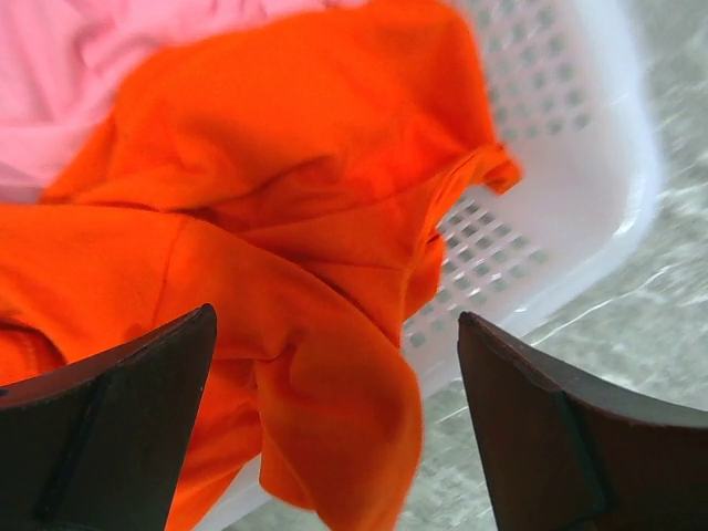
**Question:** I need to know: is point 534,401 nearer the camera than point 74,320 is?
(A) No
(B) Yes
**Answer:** (B) Yes

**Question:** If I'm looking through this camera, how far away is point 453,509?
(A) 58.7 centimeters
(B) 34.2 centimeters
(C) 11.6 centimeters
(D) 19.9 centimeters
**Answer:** (B) 34.2 centimeters

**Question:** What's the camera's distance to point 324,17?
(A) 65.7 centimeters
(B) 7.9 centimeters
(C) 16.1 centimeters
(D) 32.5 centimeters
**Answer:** (C) 16.1 centimeters

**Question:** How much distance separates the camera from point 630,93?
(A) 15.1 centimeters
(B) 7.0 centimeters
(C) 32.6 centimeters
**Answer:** (A) 15.1 centimeters

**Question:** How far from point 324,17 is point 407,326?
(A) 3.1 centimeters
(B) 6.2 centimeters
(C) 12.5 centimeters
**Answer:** (C) 12.5 centimeters

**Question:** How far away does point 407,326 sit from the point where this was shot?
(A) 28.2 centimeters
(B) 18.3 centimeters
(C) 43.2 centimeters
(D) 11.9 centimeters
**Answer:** (B) 18.3 centimeters

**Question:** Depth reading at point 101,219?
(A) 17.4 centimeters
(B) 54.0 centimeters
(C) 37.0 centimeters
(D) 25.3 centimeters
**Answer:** (A) 17.4 centimeters

